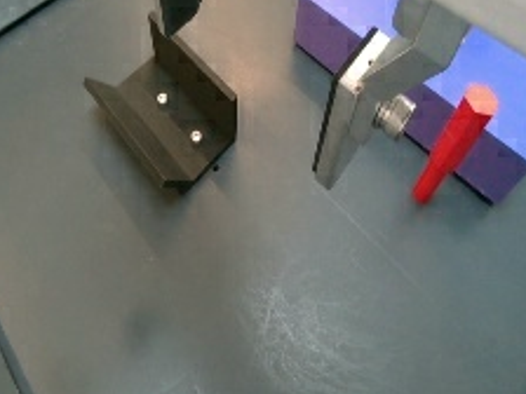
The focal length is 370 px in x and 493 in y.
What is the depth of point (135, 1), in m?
0.449
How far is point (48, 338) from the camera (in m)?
0.280
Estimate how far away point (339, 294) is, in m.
0.295
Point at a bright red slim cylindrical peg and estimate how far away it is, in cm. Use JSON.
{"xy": [477, 106], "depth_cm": 24.7}
